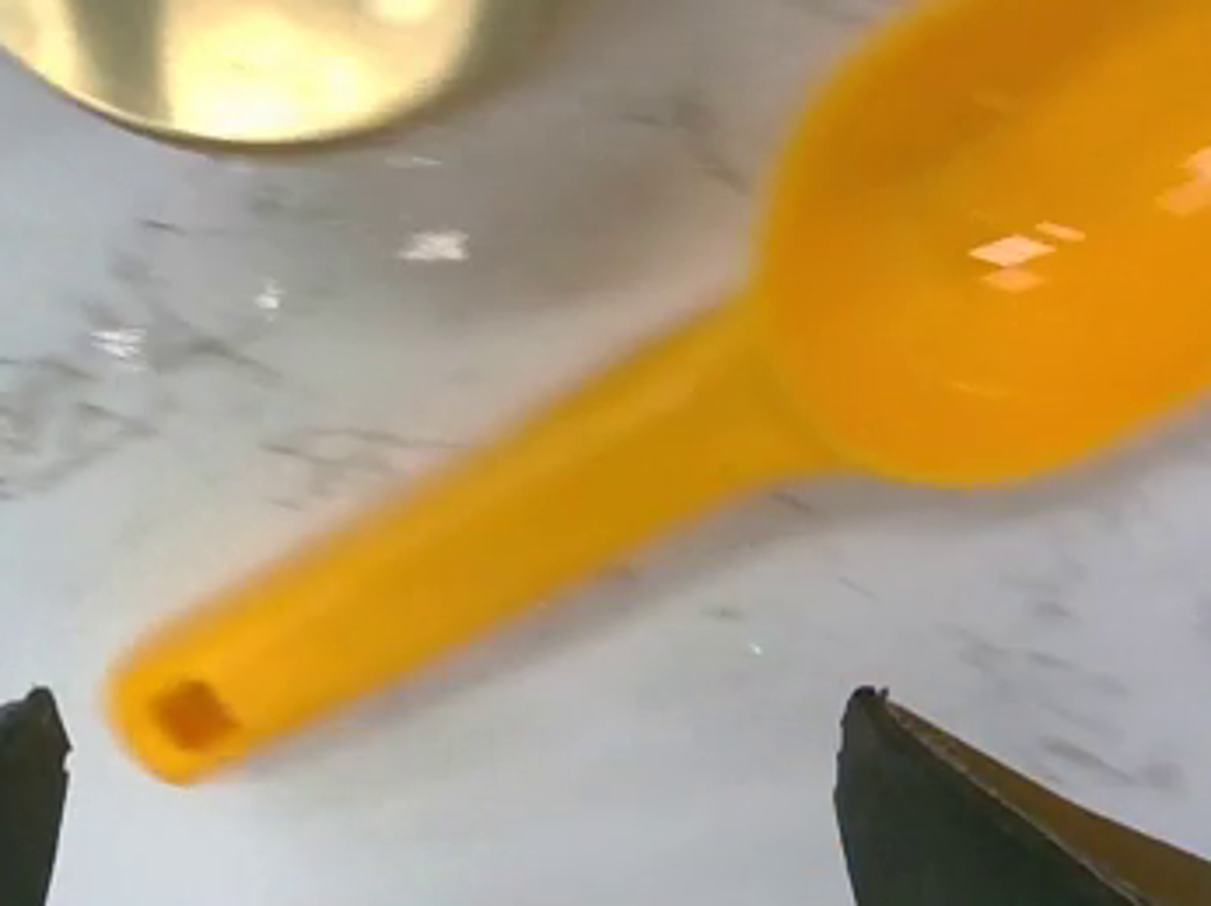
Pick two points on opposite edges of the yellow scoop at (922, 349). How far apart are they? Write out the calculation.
True size ≈ 5.1 cm
Edges: (798, 132), (998, 481)
Size in the image = sqrt((998 - 798)^2 + (481 - 132)^2) = 402 px
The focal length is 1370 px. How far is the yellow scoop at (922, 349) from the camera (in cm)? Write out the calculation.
Depth = focal length * true size / size in the image = 1370 * 5.1 / 402 = 17.4 cm
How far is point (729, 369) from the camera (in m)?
0.167
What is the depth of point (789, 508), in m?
0.214
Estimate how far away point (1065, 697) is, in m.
0.220
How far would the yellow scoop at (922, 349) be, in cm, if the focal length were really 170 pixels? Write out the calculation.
Depth = focal length * true size / size in the image = 170 * 5.1 / 402 = 2.2 cm
